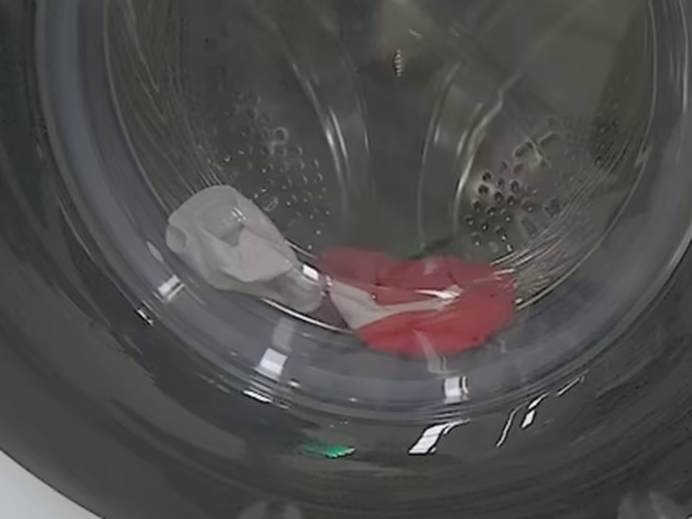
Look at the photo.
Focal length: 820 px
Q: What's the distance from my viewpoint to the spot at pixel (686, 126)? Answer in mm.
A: 394 mm
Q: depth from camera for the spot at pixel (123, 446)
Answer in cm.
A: 45.0 cm
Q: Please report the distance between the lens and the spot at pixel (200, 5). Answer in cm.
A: 42.3 cm
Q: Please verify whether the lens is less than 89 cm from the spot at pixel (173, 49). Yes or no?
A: yes
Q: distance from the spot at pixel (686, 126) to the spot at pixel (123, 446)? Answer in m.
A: 0.332 m
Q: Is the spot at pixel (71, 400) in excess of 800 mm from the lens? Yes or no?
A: no
